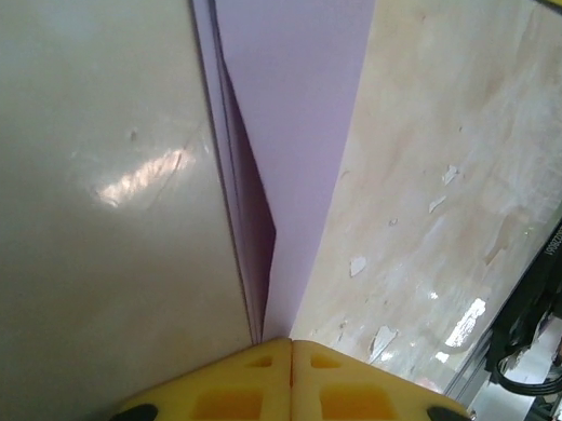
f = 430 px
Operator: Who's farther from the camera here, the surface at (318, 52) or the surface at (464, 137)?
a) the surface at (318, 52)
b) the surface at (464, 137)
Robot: b)
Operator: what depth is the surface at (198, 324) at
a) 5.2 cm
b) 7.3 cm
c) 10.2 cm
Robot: b)
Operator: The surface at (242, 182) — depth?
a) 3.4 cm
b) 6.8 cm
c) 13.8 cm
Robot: b)
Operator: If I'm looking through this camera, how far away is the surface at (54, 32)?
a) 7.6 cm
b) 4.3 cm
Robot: b)
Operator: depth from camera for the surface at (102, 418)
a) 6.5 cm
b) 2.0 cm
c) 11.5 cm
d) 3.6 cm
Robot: a)
